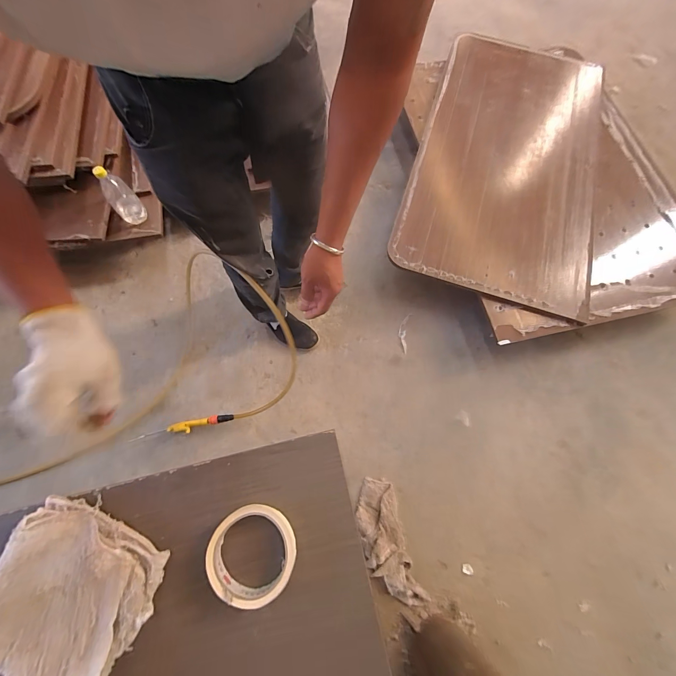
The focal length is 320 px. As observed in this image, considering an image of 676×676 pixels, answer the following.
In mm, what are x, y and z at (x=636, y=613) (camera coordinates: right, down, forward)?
(851, 786, 902)

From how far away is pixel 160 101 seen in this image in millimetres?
461

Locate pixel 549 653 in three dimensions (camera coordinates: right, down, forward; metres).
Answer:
(0.576, 0.861, 0.862)

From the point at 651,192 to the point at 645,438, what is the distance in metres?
0.895

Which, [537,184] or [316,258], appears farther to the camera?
[537,184]

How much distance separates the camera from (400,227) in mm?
1099

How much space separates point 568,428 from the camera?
3.398 ft

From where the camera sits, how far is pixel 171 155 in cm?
51.2

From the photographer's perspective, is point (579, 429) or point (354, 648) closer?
point (354, 648)

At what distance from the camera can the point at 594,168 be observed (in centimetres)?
120.1

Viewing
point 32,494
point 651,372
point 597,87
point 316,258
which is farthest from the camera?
point 597,87

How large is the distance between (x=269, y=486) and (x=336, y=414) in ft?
2.235

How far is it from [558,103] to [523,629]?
187.4 cm

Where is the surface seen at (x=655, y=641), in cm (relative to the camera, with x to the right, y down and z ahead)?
(88.8, 85.1, 88.6)

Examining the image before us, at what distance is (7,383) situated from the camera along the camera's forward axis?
1.040 m

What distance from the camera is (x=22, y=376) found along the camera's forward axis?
319 millimetres

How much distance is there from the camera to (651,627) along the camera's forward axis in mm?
897

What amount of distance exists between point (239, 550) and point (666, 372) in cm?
145.9

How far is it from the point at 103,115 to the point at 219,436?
1.108 meters

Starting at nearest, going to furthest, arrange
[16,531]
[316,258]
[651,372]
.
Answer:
[16,531] < [316,258] < [651,372]

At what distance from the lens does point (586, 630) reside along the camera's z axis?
0.887 metres

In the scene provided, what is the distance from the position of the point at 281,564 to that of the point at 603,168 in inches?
64.73

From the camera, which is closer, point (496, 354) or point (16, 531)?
point (16, 531)
